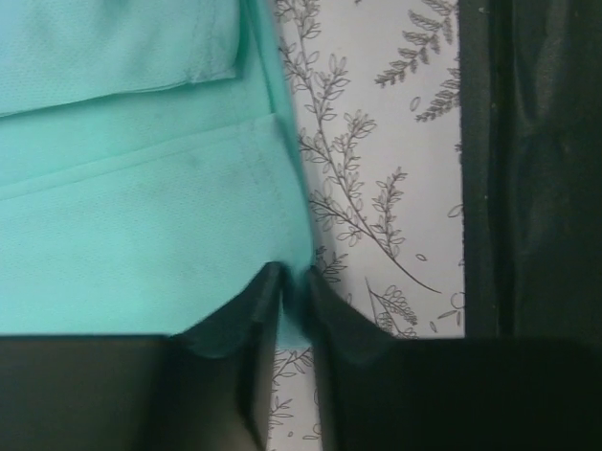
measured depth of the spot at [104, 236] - 15.3 cm
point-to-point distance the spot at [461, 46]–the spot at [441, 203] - 5.6 cm
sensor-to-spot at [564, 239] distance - 14.2 cm
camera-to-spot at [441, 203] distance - 14.3 cm
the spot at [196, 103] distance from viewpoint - 14.1 cm
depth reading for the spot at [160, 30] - 13.1 cm
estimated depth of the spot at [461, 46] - 13.1 cm
